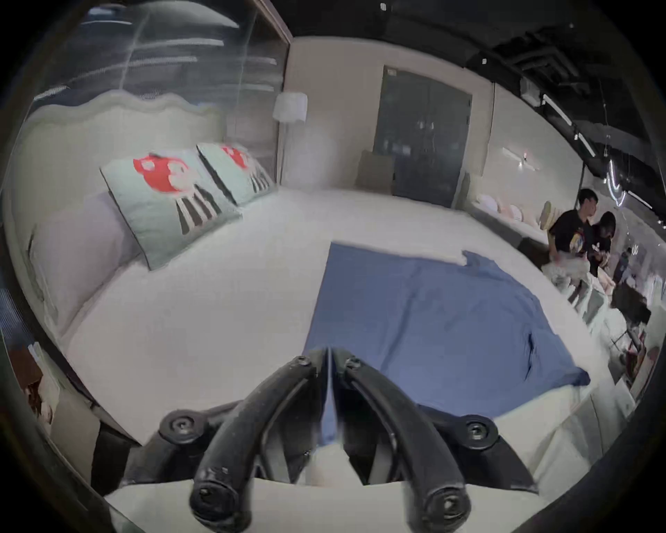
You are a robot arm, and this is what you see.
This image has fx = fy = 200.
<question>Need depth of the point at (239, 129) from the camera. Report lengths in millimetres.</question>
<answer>1406 mm</answer>
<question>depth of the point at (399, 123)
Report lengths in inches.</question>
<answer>87.0 in</answer>
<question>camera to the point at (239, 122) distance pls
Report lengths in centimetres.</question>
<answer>136.2 cm</answer>
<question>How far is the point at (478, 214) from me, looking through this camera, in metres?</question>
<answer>2.229 m</answer>
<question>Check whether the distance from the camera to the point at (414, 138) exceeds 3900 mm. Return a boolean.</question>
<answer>False</answer>
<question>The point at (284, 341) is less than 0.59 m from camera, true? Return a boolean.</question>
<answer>True</answer>
